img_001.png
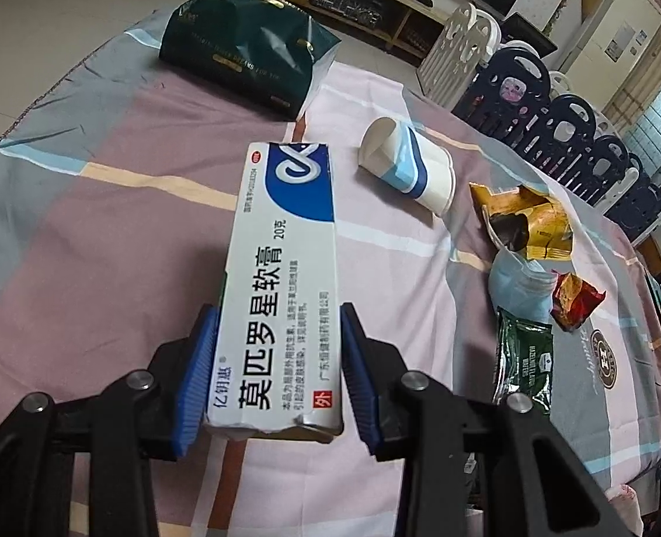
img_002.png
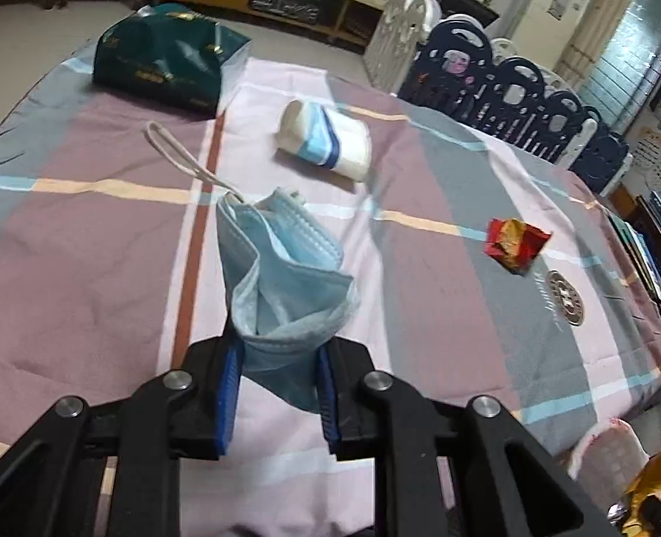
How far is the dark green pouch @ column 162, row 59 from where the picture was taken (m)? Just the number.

0.279

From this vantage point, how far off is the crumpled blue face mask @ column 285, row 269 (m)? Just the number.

0.107

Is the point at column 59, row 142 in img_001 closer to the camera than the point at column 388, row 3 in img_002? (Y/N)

Y

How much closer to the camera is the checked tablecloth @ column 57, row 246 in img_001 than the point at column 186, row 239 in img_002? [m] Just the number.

0.077

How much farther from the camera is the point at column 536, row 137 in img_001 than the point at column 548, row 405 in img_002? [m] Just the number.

1.162

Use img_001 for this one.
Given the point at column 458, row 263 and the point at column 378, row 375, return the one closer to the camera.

point at column 378, row 375

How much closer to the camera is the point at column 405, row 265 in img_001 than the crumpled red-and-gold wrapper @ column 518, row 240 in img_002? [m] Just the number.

0.109

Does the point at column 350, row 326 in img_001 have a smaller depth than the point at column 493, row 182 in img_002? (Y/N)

Y

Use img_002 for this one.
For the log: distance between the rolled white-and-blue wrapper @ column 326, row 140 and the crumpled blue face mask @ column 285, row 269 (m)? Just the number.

0.245

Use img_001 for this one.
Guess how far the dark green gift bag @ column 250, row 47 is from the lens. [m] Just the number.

0.266

